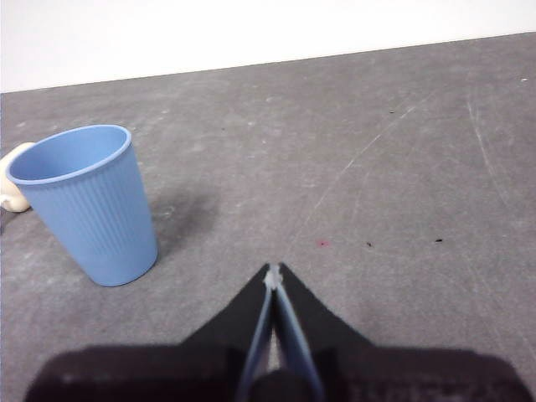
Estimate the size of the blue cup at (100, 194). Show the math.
Physical size ~ 12.1 cm
Endpoints: (53, 136), (154, 261)
Apparent size = sqrt((154 - 53)**2 + (261 - 136)**2) = 161 px
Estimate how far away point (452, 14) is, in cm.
65.5
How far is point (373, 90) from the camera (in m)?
0.54
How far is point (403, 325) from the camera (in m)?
0.23
